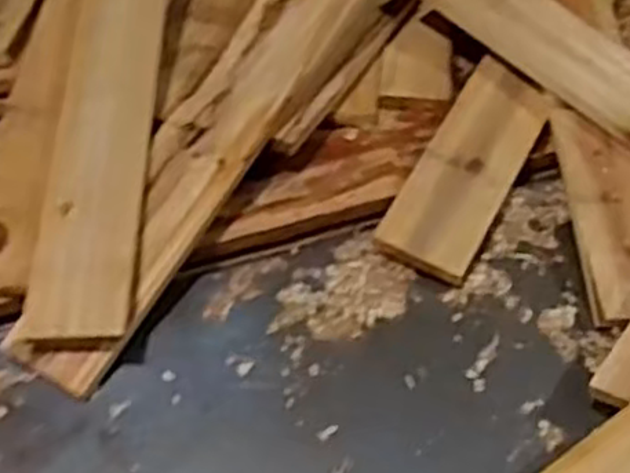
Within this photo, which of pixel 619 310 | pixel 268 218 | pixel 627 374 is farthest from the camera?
pixel 268 218

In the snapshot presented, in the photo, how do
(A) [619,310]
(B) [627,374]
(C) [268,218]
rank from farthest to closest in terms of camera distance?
(C) [268,218], (A) [619,310], (B) [627,374]

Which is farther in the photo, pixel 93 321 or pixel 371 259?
pixel 371 259

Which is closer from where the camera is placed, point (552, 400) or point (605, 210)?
point (552, 400)

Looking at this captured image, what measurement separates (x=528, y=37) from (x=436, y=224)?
20.3cm

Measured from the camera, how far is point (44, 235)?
2.335 ft

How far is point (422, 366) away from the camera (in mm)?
705

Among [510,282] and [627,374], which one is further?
[510,282]

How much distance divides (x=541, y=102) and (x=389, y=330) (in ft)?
0.835

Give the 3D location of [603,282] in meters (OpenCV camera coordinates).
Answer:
(0.224, 0.036, 0.721)

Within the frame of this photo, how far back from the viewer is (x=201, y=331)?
731 mm

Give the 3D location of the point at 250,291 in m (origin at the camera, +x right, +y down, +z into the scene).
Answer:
(-0.053, 0.045, 0.754)

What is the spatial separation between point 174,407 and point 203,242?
0.477 feet

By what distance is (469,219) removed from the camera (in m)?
0.766

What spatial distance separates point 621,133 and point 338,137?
23.9cm

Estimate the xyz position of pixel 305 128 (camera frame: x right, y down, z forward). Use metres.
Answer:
(-0.008, -0.089, 0.802)

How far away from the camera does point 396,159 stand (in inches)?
32.27

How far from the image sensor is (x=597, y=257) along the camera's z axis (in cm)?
73.6

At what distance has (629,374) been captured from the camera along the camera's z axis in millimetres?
641

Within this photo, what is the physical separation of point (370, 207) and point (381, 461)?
0.224 meters

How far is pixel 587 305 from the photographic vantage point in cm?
72.9

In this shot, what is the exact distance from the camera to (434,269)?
748 mm

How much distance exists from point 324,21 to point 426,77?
11.8 cm
